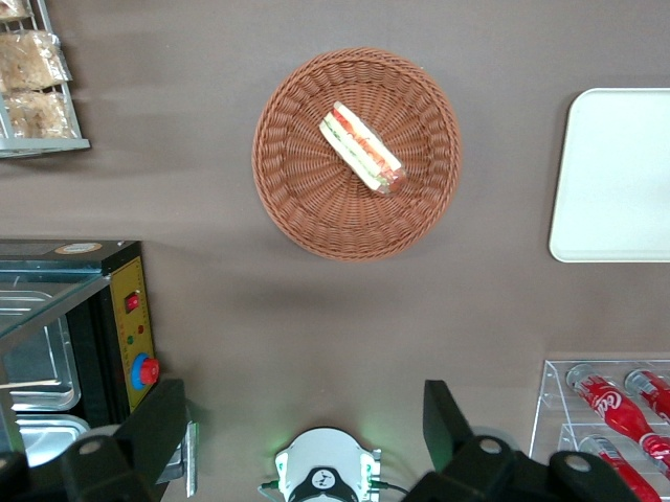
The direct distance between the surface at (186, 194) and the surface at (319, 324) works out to 31 cm.
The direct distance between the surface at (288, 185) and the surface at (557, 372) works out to 58 cm.
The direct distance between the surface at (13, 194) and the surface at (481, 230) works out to 75 cm.
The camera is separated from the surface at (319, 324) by 70 cm.
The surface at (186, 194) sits 64 cm from the camera.
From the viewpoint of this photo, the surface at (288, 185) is 62 cm away.
